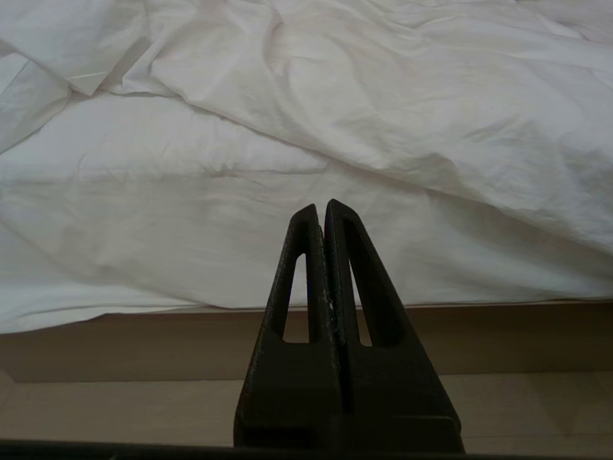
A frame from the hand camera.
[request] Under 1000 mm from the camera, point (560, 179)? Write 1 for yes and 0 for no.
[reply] 1
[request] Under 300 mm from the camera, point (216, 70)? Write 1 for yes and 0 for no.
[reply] 0
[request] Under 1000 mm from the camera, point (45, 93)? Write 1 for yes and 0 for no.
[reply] 1
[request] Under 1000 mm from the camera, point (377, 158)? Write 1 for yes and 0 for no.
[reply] 1
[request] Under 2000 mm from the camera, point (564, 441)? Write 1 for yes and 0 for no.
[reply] 1
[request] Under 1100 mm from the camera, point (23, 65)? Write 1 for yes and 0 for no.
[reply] 1
